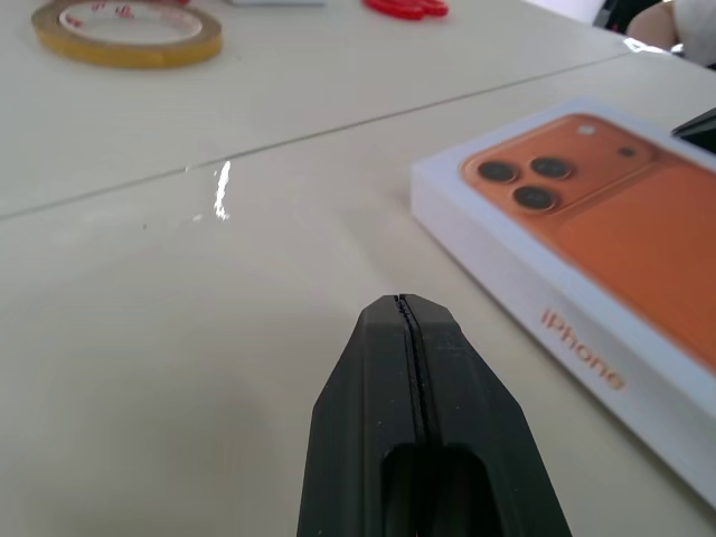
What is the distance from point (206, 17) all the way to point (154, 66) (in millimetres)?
84

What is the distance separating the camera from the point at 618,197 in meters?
0.16

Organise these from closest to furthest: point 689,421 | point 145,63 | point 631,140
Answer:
point 689,421 < point 631,140 < point 145,63

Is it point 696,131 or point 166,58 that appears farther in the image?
point 166,58

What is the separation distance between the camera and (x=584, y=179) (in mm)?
166

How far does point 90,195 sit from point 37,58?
0.476ft

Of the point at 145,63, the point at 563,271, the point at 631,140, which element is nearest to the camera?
the point at 563,271

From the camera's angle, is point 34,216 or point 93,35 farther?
point 93,35

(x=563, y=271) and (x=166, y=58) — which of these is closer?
(x=563, y=271)

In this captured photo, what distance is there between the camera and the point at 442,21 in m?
0.46

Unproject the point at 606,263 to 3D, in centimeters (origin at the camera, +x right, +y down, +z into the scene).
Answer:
(7.7, -0.3, 13.6)

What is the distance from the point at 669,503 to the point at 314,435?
11.0cm

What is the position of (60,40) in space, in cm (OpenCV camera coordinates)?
(-17.3, -13.5, 25.5)

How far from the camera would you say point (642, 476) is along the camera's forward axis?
12.0 centimetres

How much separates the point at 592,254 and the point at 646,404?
0.05 metres

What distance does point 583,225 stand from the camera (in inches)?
5.83

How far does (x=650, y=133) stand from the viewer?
185 mm

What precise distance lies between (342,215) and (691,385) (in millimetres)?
130

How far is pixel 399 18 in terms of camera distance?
439 mm

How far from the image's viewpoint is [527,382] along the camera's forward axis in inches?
5.41

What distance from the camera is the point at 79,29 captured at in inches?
11.12

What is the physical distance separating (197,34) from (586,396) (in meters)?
0.31

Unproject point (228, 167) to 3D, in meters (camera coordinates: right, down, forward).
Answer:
(-0.059, -0.047, 0.201)
